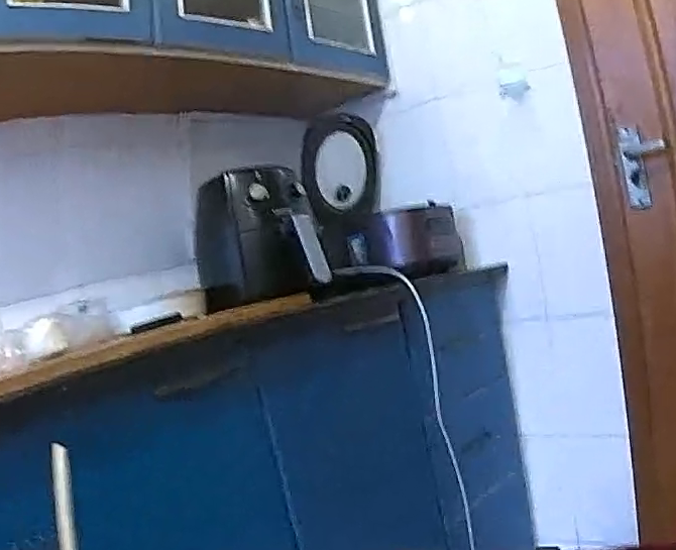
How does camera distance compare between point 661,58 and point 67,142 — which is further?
point 67,142

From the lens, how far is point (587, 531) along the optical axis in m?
1.381

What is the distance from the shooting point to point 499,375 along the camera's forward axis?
4.704 feet

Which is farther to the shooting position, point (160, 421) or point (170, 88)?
point (170, 88)

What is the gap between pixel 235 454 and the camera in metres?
0.854

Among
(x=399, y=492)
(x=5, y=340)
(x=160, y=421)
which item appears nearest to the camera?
(x=160, y=421)

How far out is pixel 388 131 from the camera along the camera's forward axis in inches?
65.03

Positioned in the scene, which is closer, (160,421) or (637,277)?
(160,421)

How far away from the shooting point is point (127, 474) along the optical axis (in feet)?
2.365

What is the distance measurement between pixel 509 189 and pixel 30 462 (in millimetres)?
1188

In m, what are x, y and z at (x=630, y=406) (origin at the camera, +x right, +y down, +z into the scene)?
(0.655, 0.284, 1.261)

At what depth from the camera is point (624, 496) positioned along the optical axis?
1310mm

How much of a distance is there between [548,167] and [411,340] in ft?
1.787

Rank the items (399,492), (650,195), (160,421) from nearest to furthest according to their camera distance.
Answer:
1. (160,421)
2. (399,492)
3. (650,195)

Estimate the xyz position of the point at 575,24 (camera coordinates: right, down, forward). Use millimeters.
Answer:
(502, -601, 1275)

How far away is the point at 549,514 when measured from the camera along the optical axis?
144.8cm

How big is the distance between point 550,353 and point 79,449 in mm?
1104

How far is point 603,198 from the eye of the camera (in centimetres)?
127.4

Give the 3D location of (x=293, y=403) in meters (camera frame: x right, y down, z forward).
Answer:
(-0.072, 0.196, 0.953)

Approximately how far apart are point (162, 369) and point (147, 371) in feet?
0.074

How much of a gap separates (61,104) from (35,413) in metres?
0.782

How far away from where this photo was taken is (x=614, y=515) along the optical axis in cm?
133.1

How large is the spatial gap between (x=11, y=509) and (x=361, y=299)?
26.77 inches
